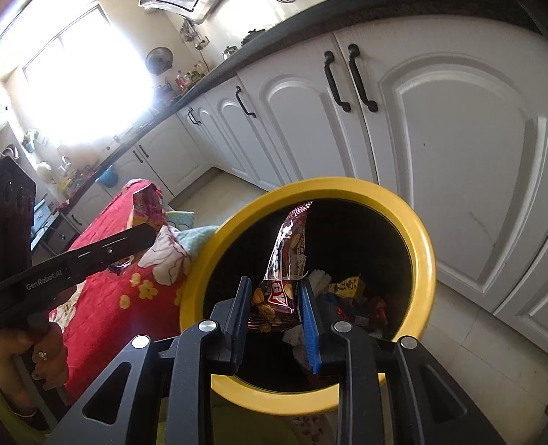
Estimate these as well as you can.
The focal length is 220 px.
Is pixel 136,197 at a shallower depth than pixel 100,141? True or false? -> true
Find the real distance, not the image one, between pixel 187,99 and pixel 98,155. A rough figure will do. -> Roughly 143 cm.
Report the depth value at pixel 219,351. A rough figure will do. -> 7 cm, roughly.
Camera-to-pixel 98,155 range? A rough figure will do. -> Close to 165 cm.
How long would a straight line from pixel 136,197 to pixel 100,141 be? A rough figure will do. -> 234 cm
am i right that pixel 187,99 is further from camera than pixel 200,311
True or false? -> true
